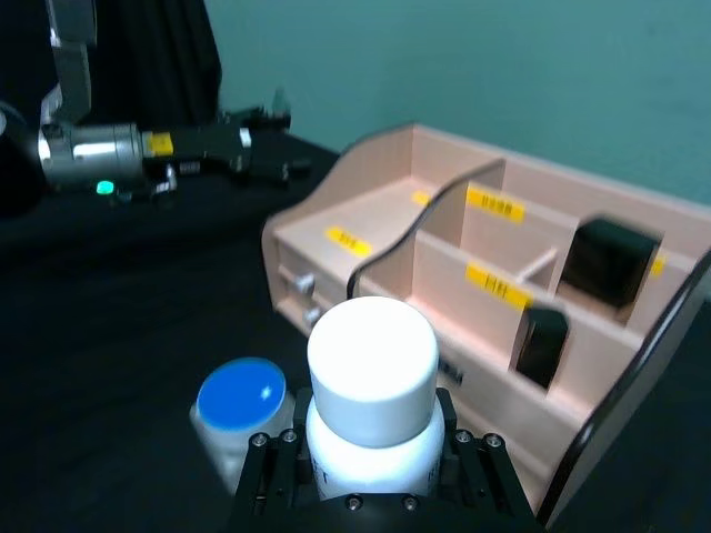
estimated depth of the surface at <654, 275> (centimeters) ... 26
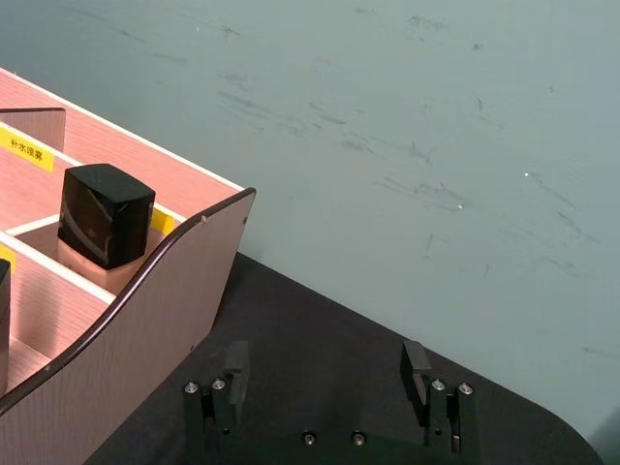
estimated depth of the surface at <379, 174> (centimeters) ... 39
